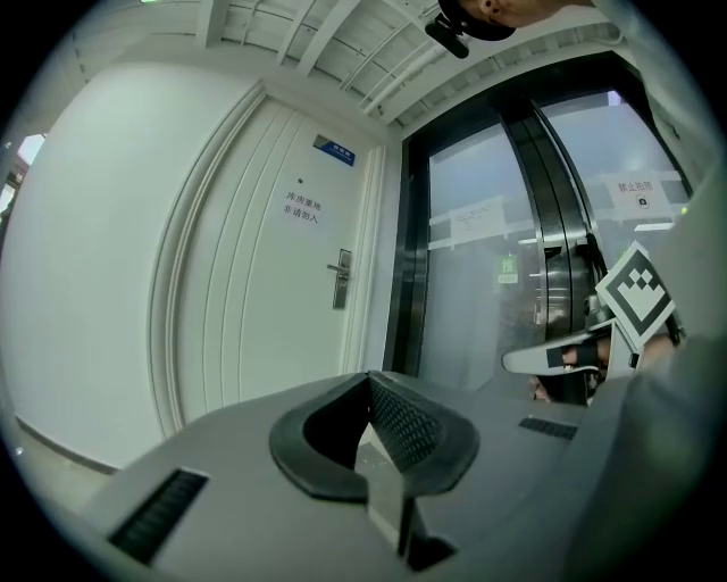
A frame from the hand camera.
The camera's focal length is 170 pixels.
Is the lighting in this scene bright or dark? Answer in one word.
Bright
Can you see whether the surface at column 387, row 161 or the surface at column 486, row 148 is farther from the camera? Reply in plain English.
The surface at column 387, row 161 is more distant.
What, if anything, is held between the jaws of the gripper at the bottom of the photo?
Nothing
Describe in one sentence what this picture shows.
A fisheye view over a gripper shows a closed white door with Chinese signs next to dark-framed glass doors, with part of a person and another device with a black-and-white marker on the right.
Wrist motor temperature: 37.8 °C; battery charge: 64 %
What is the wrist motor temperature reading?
37.8 °C
